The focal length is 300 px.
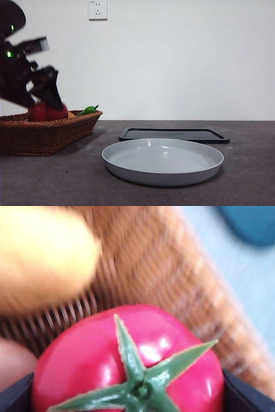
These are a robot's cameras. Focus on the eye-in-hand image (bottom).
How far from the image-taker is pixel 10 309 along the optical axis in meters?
0.16

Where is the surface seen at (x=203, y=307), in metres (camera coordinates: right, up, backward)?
(0.035, 0.001, -0.161)

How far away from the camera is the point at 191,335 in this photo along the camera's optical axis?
0.13 meters

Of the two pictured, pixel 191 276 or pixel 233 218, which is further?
pixel 233 218

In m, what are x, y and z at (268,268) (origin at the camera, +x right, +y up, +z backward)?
(0.105, 0.033, -0.242)

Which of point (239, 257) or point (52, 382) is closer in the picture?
point (52, 382)

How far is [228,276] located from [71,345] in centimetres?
15.8

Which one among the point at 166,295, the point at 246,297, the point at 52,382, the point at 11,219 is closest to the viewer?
the point at 52,382

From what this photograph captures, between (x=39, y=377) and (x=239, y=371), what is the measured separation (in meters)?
0.10

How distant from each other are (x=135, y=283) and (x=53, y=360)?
0.10m

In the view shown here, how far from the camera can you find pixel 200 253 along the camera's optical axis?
165mm

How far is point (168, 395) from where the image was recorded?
107mm

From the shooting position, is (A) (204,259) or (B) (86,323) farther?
(A) (204,259)

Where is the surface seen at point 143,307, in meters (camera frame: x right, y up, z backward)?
(0.003, 0.001, -0.135)

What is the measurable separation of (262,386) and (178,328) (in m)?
0.05

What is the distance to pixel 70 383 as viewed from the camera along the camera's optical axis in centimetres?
10.9

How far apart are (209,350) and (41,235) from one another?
4.02 inches

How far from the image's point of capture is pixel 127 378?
0.11 metres

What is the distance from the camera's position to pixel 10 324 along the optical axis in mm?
194

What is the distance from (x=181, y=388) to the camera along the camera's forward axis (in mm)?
115

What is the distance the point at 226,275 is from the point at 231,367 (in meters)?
0.10

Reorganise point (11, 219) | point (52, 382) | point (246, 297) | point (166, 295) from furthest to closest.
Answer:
point (246, 297) → point (166, 295) → point (11, 219) → point (52, 382)

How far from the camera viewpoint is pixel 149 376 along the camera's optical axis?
0.11 metres
